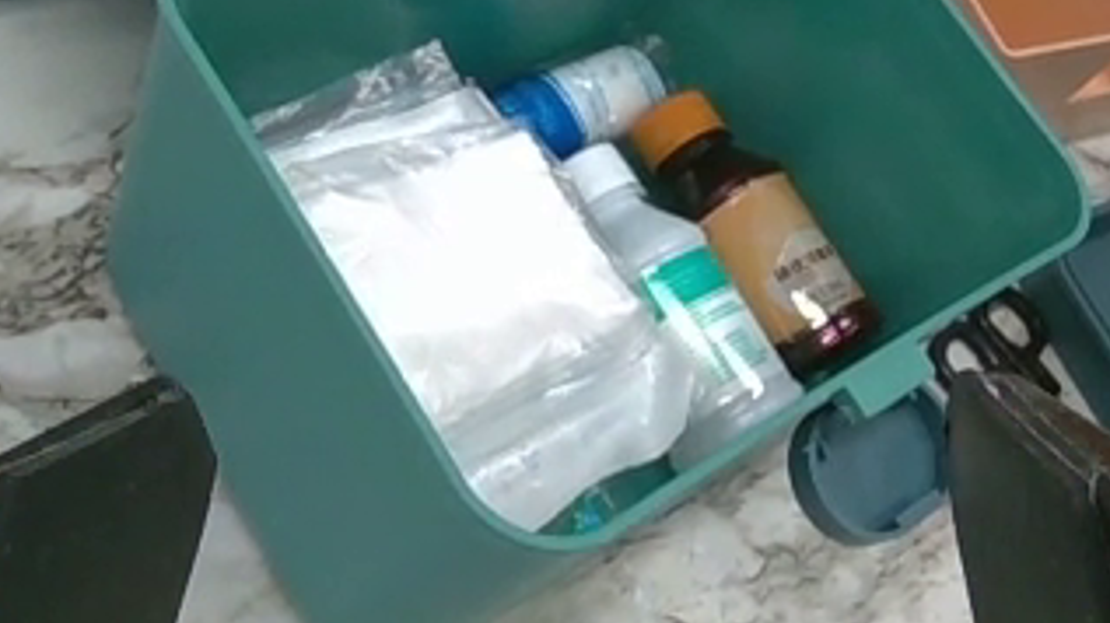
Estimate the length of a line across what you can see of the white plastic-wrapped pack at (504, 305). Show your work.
Real size ≈ 12.0 cm
Edges: (360, 72), (609, 474)
Size in pixels = √((609 - 360)² + (474 - 72)²) = 473 px
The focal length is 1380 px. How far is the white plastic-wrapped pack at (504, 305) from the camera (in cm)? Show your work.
Distance from the camera = focal length × real size / size in pixels = 1380 × 12.0 / 473 = 35.0 cm
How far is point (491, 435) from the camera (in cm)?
30.6
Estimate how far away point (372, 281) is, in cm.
31.0
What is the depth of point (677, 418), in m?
0.351
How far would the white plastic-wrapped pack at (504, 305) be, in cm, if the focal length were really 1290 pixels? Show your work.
Distance from the camera = focal length × real size / size in pixels = 1290 × 12.0 / 473 = 32.7 cm
